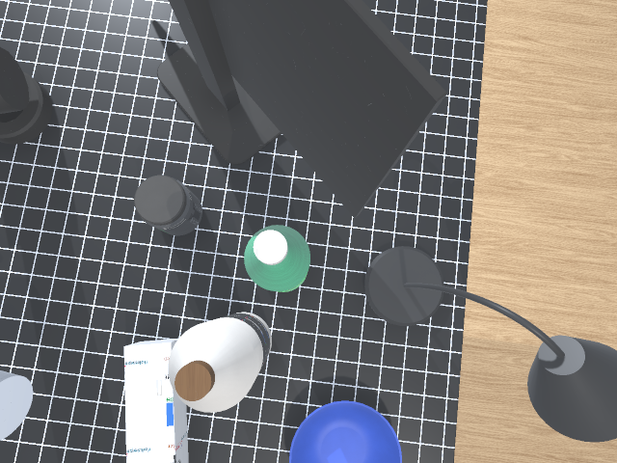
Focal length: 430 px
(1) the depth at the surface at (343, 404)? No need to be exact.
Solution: About 0.62m from the camera.
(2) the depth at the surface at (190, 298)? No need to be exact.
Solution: About 0.67m from the camera.
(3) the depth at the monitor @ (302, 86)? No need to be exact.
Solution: About 0.40m from the camera.
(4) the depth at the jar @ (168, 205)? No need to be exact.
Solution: About 0.59m from the camera.
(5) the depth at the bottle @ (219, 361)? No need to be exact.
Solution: About 0.39m from the camera.
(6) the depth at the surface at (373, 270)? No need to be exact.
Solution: About 0.66m from the camera.
